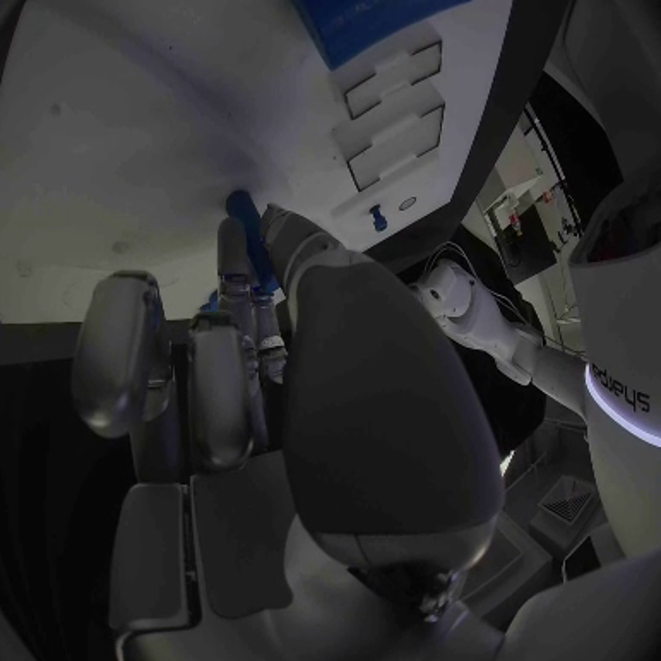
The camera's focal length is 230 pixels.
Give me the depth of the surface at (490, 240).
1.318 m
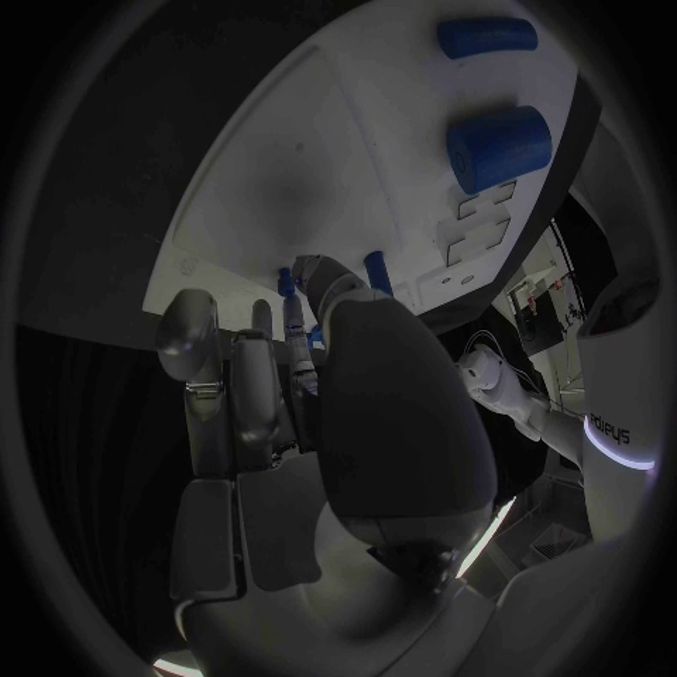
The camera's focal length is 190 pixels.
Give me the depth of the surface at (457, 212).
0.116 m
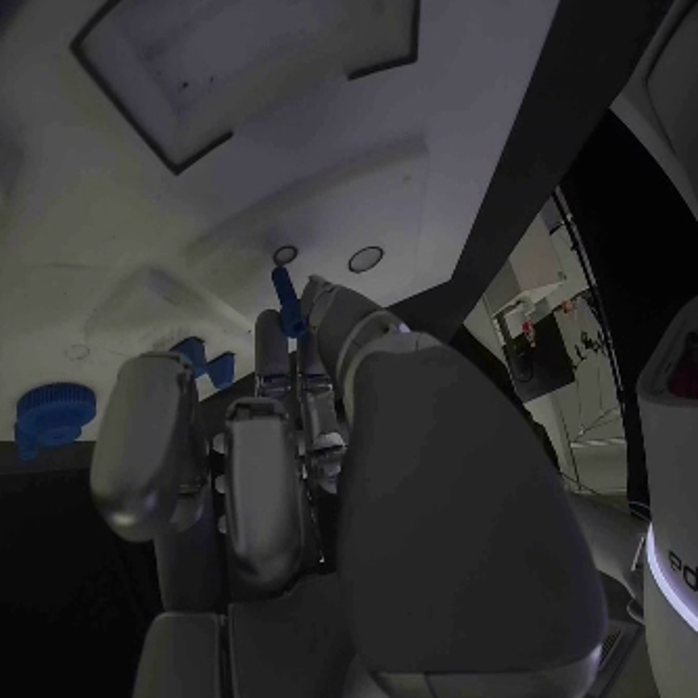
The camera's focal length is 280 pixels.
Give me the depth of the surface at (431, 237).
0.184 m
